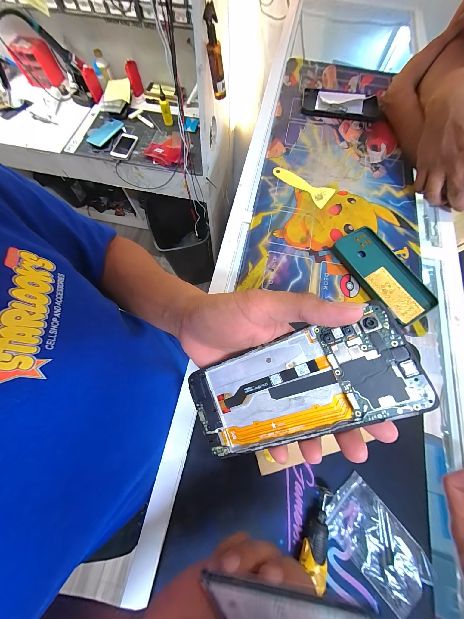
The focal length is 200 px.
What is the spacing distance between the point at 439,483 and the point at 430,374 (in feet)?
0.77

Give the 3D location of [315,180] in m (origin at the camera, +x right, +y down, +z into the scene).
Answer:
(0.166, -0.255, 0.397)

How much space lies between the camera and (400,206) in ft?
1.24

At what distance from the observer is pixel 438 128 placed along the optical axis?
0.32 m

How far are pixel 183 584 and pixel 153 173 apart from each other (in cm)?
104.0

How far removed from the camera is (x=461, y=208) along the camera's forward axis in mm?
345

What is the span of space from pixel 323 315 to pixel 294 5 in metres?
1.13

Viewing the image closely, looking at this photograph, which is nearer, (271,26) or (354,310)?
(354,310)

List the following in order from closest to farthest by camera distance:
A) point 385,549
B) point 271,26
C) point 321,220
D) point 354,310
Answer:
point 354,310 → point 385,549 → point 321,220 → point 271,26

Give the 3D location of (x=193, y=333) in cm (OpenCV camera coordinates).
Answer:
(-3.3, 2.1, 17.4)

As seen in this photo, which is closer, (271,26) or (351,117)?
(351,117)

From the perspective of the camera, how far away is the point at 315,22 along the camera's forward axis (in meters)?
0.61

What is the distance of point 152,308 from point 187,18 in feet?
3.36

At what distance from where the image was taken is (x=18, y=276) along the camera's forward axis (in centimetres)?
13.5

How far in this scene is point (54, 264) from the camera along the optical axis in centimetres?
16.0

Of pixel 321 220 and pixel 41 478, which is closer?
pixel 41 478

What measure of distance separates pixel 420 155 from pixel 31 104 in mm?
1413

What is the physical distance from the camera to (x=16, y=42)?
755 mm

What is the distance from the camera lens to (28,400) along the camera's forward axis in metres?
0.12

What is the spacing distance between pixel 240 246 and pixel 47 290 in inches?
10.84

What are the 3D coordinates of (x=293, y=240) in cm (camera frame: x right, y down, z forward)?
(10.9, -12.3, 35.6)

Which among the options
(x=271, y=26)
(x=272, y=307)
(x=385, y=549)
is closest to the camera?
(x=272, y=307)

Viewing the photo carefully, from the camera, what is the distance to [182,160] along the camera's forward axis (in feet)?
2.53
